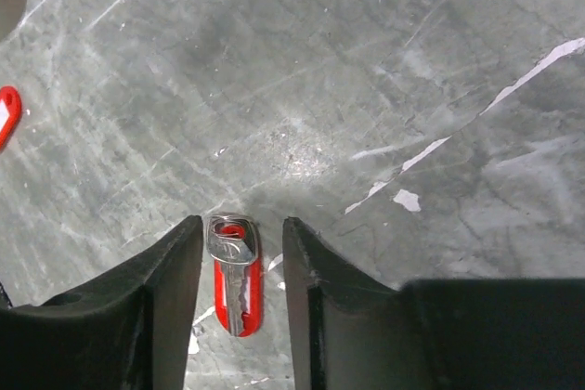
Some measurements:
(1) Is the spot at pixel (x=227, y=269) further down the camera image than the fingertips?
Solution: Yes.
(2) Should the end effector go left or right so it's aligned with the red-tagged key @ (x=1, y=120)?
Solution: I'm going with left.
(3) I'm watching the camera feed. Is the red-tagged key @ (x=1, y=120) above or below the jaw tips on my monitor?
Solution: The red-tagged key @ (x=1, y=120) appears above the jaw tips in the shot.
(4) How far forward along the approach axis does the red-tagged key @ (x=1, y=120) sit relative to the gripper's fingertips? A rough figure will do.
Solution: Estimated 0.09 metres.
